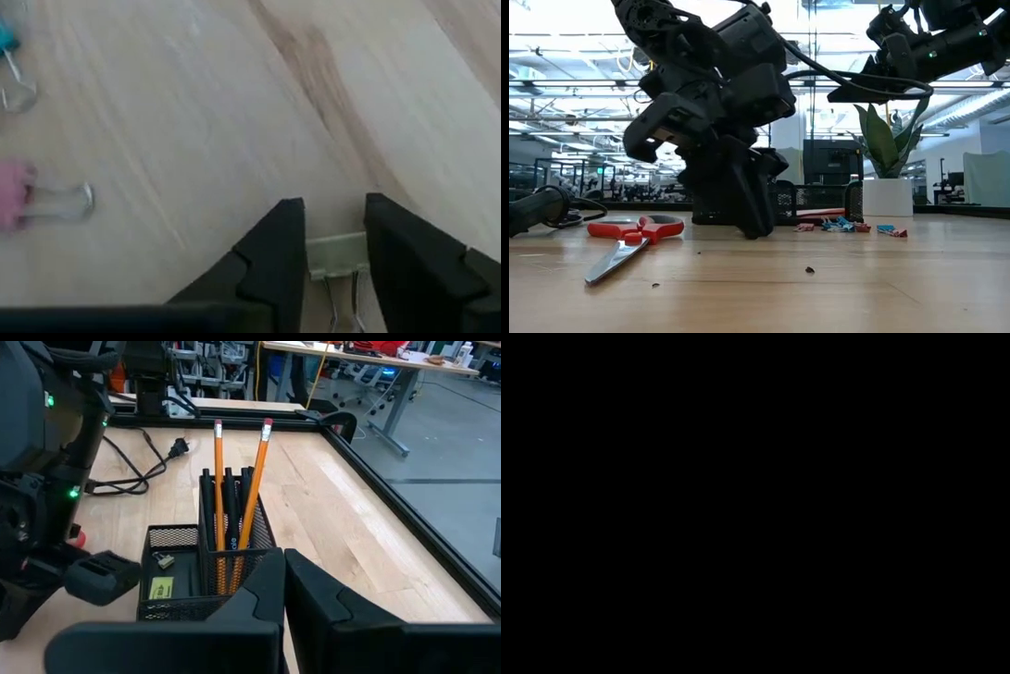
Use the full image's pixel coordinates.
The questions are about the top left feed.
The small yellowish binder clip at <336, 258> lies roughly 13 mm from the fingertips.
